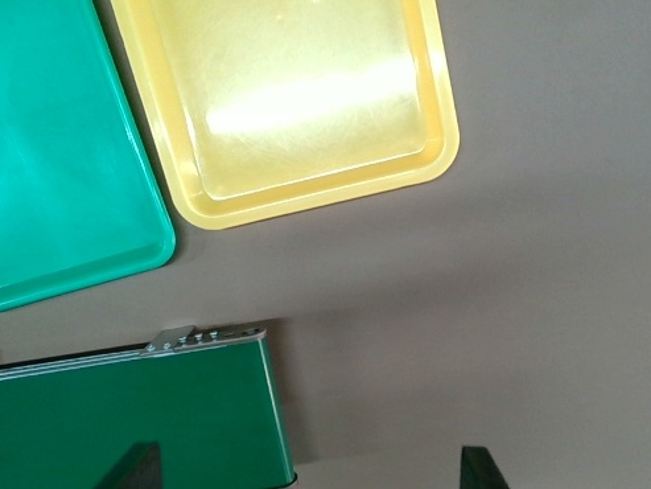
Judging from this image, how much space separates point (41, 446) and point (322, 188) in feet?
1.173

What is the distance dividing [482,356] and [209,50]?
0.395 meters

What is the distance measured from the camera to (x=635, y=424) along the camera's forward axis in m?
0.519

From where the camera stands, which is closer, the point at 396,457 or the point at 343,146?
the point at 343,146

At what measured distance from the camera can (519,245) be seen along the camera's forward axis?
1.609 ft

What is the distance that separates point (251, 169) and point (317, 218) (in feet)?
0.254

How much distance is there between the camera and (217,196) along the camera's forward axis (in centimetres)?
49.9

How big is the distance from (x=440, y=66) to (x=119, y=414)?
423 millimetres

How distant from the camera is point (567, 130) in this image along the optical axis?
46.9 centimetres

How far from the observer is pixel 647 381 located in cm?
50.9

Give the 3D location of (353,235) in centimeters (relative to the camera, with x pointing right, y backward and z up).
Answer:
(2.7, -49.8, 0.8)

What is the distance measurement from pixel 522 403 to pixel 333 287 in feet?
0.774

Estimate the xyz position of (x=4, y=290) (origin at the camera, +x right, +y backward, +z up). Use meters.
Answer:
(-0.320, -0.520, -0.046)

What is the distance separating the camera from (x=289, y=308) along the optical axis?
1.690ft

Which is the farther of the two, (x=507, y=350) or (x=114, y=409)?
(x=507, y=350)

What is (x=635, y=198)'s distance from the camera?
1.563ft

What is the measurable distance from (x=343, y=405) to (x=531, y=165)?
1.000ft

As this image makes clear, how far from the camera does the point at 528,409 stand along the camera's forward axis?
1.711ft

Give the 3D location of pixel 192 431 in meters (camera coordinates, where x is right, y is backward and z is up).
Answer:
(-0.123, -0.469, -0.173)

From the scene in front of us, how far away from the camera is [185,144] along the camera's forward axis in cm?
48.6

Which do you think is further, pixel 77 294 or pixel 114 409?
pixel 77 294
